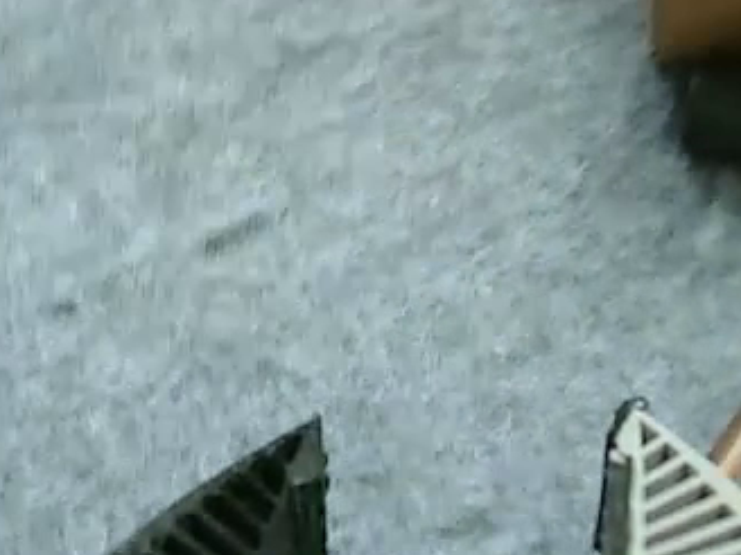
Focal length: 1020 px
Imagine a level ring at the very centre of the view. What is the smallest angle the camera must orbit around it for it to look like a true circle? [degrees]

23°

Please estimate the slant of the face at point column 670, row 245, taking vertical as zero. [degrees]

90°

